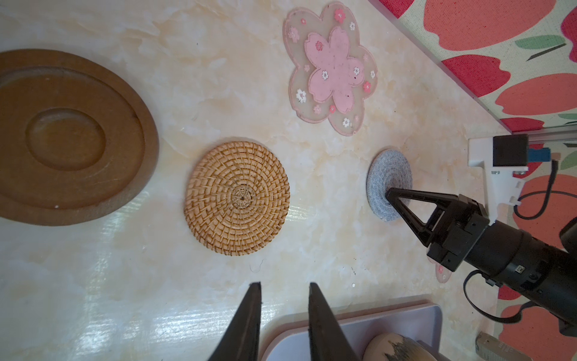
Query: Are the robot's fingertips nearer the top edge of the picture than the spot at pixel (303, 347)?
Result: yes
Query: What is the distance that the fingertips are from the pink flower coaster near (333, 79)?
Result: around 242 mm
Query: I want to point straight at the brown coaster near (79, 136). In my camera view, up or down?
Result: up
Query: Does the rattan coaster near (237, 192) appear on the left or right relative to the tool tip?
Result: left
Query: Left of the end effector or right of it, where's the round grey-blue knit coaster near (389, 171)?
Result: right
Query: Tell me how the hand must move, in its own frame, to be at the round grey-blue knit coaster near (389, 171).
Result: 167 mm to the right, 45 mm down, 220 mm forward
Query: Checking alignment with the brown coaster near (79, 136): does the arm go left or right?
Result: left
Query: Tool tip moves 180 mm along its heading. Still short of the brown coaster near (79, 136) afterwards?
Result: no
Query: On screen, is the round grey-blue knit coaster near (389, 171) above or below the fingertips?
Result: above
